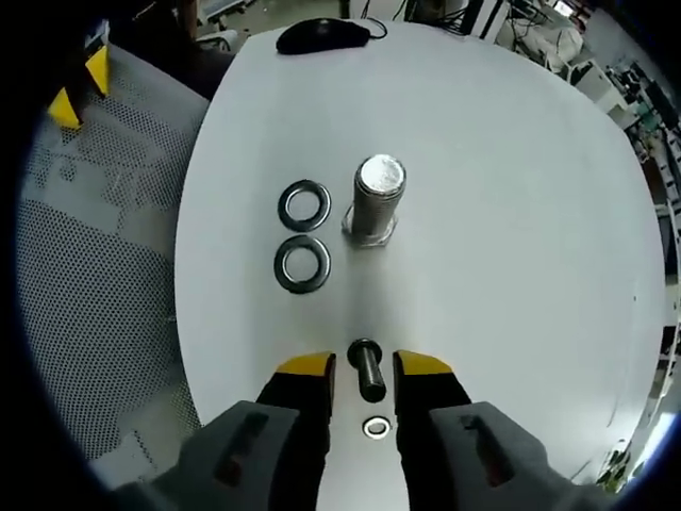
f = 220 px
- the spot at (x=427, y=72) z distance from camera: 0.17 meters
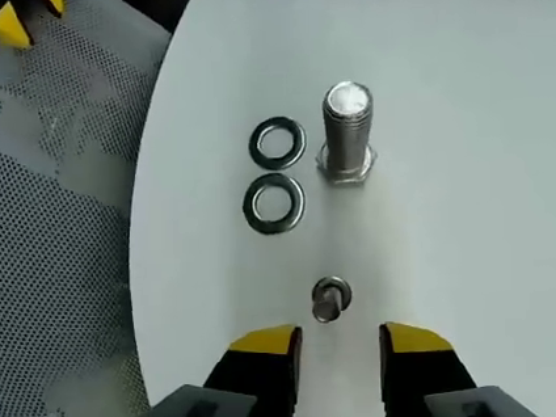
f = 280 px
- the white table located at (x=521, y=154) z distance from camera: 0.13 meters
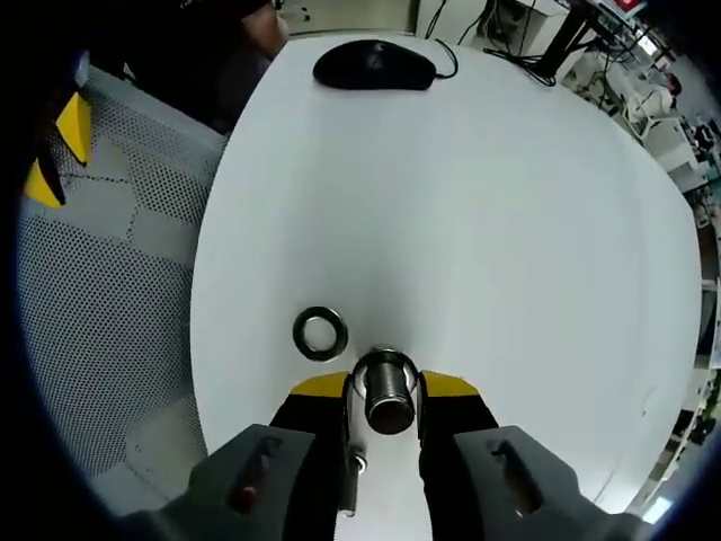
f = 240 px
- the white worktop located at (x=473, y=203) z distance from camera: 0.16 meters
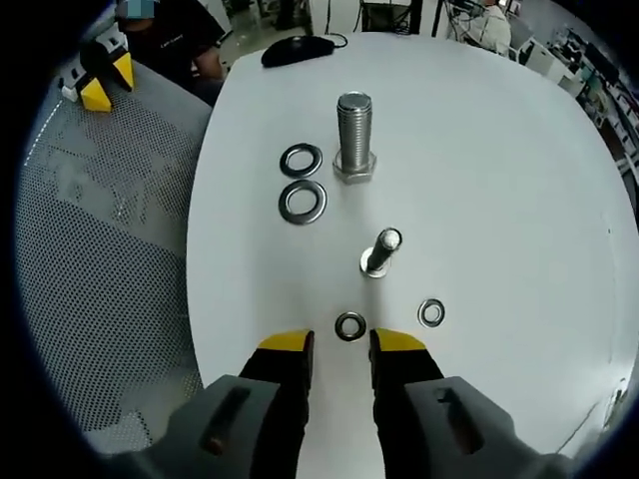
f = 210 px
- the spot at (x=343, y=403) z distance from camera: 0.11 meters
